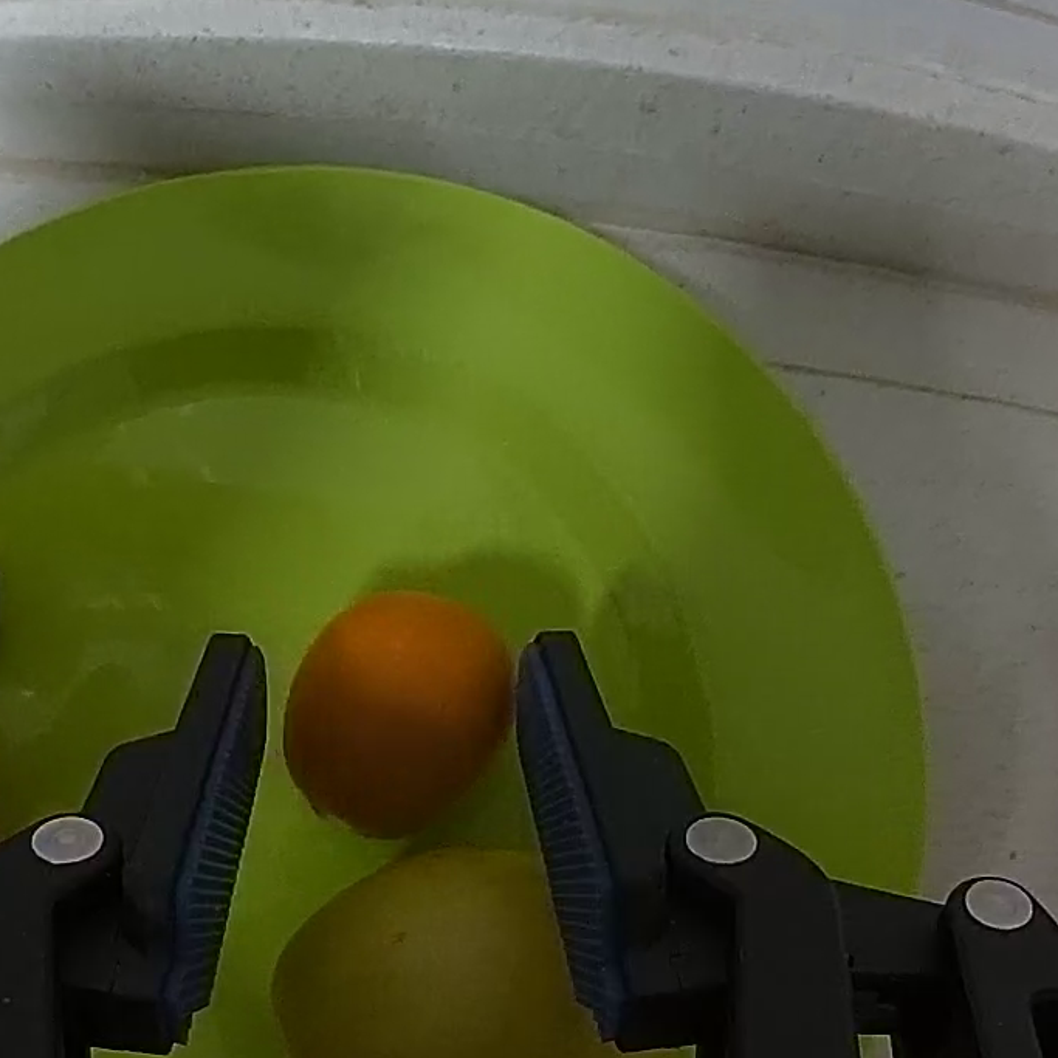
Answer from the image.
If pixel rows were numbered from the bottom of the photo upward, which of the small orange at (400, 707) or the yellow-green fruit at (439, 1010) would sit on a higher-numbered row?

The small orange

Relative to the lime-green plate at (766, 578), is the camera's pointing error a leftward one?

Yes

